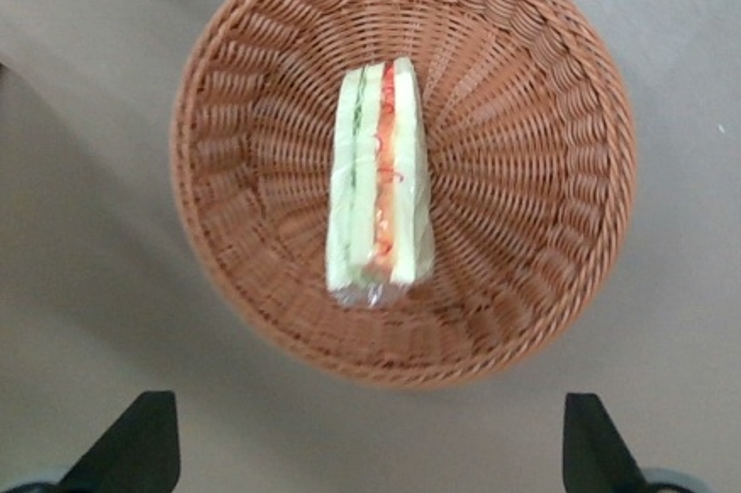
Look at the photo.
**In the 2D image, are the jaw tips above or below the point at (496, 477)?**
Above

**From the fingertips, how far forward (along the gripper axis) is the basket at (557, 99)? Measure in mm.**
277 millimeters

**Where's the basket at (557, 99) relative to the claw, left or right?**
Right

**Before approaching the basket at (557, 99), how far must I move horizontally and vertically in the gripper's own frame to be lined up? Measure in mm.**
Right: 99 millimeters / up: 67 millimeters

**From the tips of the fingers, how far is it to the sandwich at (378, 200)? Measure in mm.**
210 millimeters

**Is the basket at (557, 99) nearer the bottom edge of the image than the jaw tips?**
No

